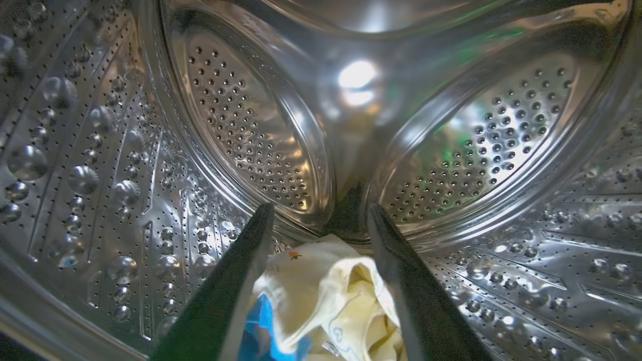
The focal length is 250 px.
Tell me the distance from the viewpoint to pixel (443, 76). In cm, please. 25.6
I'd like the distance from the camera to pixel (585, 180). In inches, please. 9.4
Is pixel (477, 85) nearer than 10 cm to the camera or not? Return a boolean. False
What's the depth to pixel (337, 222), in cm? 36.2
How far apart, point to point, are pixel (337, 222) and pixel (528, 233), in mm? 227
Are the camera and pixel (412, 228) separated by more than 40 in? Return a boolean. False
